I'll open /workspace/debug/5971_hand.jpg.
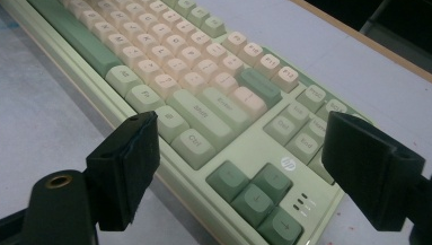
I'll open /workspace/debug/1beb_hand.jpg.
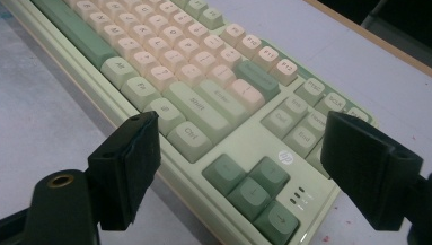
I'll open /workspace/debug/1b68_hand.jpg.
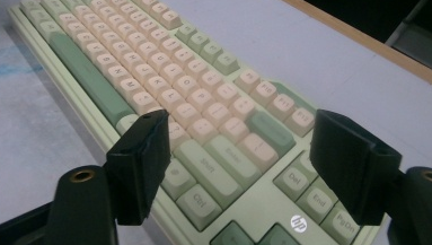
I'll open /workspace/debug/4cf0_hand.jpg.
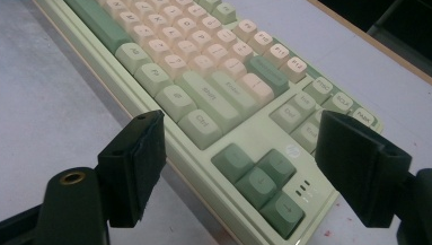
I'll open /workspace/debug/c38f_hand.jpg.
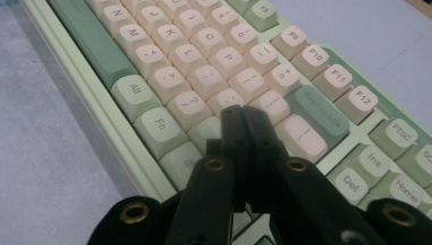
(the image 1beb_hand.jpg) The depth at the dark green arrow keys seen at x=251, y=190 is 131 mm.
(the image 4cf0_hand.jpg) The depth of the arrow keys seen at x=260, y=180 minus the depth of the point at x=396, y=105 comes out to -151 mm.
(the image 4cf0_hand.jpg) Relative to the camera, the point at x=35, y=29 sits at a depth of 194 mm.
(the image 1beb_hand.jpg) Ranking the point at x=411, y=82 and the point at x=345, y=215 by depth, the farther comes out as the point at x=411, y=82.
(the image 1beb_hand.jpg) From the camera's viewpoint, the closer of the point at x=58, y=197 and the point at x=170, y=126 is the point at x=58, y=197.
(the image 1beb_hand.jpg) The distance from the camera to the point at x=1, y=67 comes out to 177 mm.
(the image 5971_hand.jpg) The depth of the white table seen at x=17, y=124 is 158 mm.
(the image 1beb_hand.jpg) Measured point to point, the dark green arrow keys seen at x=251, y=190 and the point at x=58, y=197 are 93 mm apart.
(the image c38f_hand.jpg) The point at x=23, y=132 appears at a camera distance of 130 mm.
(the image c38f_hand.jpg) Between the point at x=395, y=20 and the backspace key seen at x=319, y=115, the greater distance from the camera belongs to the point at x=395, y=20.
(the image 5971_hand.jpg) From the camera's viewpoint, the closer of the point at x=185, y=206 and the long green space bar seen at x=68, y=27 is the point at x=185, y=206.
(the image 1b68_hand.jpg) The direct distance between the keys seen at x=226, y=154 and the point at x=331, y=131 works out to 87 mm.
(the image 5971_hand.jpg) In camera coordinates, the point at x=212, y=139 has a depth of 153 mm.
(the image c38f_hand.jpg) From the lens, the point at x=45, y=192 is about 118 mm away.
